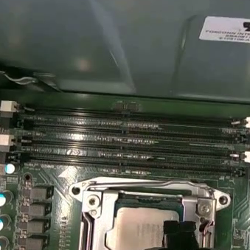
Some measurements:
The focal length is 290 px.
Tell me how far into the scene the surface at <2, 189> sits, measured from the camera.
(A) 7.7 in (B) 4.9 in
(A)
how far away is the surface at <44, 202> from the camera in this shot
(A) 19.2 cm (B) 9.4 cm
(A)
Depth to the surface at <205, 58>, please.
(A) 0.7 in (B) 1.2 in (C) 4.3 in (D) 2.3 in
(C)
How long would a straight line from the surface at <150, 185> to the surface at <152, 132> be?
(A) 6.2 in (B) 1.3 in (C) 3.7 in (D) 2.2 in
(B)
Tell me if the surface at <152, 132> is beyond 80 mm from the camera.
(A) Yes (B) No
(A)
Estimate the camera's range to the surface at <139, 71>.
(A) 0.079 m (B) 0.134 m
(B)
